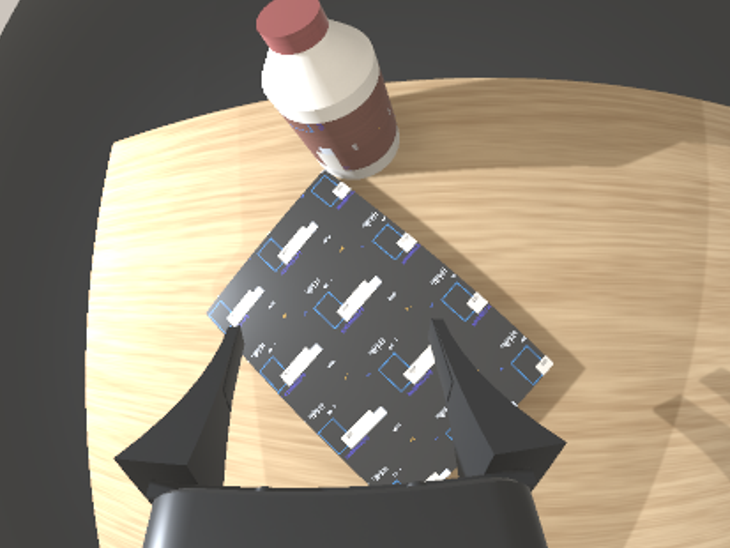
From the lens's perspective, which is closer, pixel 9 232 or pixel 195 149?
pixel 195 149

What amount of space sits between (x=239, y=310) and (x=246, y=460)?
0.107 metres

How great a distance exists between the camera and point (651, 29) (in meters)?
1.092

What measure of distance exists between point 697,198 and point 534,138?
13.1cm

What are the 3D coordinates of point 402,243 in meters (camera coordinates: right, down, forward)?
(0.022, -0.019, 0.236)

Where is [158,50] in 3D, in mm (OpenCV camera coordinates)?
(-1011, -1166, 1593)

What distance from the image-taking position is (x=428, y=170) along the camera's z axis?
25.4 cm

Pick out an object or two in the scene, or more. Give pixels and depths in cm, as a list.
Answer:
- book (366, 333): 23.1 cm
- bottle (327, 87): 17.0 cm

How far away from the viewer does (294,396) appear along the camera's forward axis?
23.3cm

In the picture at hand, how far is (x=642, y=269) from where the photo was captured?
213mm

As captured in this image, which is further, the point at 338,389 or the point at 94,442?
the point at 94,442

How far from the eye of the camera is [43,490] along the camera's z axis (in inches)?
52.74

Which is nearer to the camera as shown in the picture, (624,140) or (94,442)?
(624,140)

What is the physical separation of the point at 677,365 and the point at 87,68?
2764mm

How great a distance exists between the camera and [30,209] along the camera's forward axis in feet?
5.407

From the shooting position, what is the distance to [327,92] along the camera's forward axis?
172mm

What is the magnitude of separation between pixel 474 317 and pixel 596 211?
0.364 ft

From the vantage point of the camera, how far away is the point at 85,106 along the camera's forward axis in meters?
1.667
